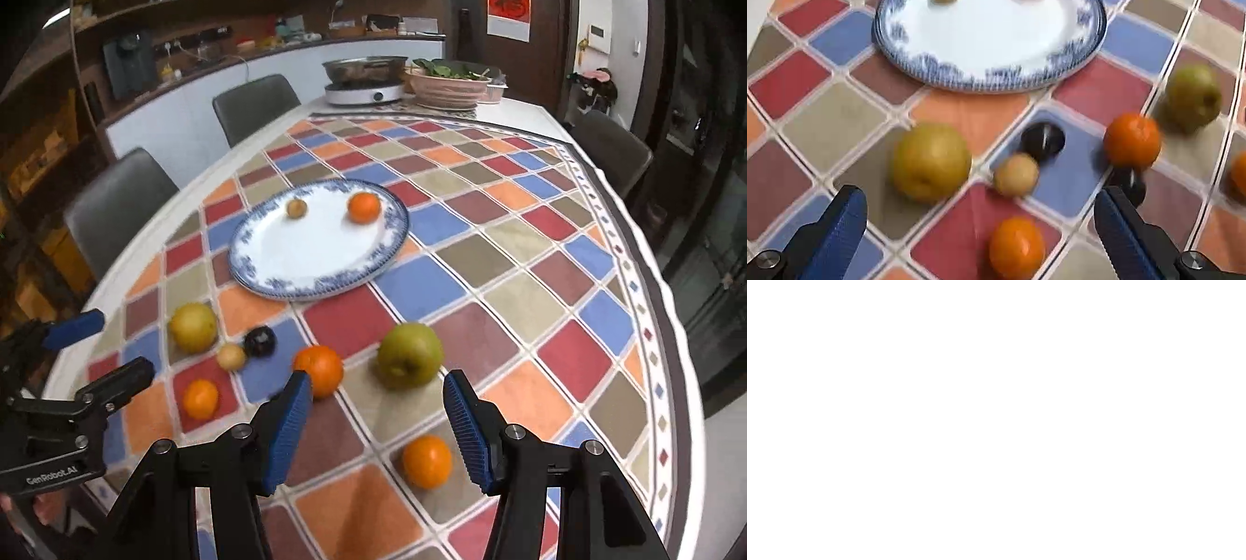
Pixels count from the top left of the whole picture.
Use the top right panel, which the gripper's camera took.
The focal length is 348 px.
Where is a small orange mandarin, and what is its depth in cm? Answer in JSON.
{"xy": [1016, 248], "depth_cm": 17.0}
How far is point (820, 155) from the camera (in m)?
0.24
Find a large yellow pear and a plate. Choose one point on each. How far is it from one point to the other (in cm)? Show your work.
Large yellow pear: pixel (932, 163), depth ≈ 18.6 cm
Plate: pixel (990, 76), depth ≈ 26.7 cm
Offset in the image plane ≈ 6.2 cm
Depth offset = 26.7 - 18.6 = 8.1 cm
Distance = √(offset in the image plane² + depth offset²) = √(6.2² + 8.1²) = 10.2 cm
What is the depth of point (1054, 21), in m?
0.32
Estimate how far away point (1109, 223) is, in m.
0.10
